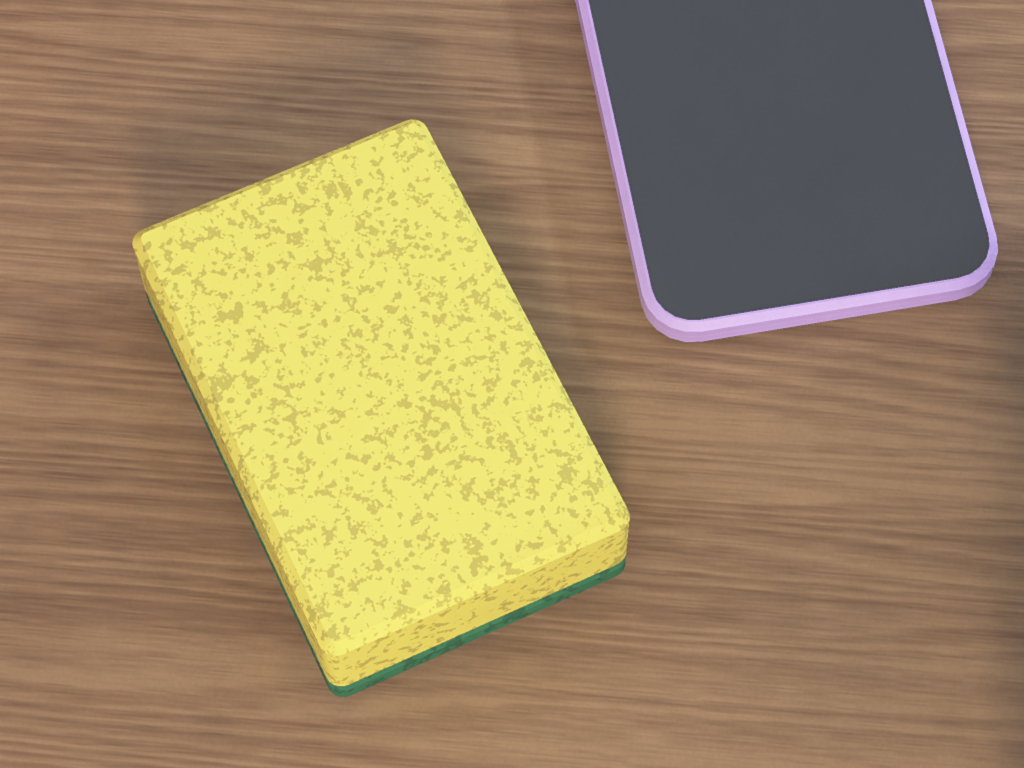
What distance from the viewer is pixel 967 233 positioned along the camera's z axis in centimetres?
59.8

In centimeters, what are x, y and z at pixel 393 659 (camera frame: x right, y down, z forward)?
(-2.3, 5.4, 55.7)

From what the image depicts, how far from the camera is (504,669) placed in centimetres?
56.8

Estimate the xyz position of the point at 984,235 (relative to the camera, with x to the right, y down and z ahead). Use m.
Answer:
(0.099, -0.031, 0.598)

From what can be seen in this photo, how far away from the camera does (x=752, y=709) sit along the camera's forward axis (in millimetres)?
564

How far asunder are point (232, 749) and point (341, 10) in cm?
17.0

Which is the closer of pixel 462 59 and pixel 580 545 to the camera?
pixel 580 545

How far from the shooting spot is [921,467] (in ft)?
1.920

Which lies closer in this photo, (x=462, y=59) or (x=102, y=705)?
(x=102, y=705)

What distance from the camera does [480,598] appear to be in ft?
1.802

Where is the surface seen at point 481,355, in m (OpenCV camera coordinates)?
(-0.006, -0.006, 0.565)

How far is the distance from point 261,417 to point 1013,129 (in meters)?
0.179

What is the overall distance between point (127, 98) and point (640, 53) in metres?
0.112

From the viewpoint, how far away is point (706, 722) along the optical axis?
563mm

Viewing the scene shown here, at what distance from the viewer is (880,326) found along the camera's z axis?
59.8 centimetres

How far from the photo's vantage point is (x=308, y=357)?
565mm

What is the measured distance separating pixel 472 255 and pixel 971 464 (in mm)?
111

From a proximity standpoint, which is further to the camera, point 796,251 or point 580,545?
point 796,251

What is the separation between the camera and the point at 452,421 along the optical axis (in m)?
0.559

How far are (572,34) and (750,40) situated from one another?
40 millimetres

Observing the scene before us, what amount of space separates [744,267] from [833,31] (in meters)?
0.061
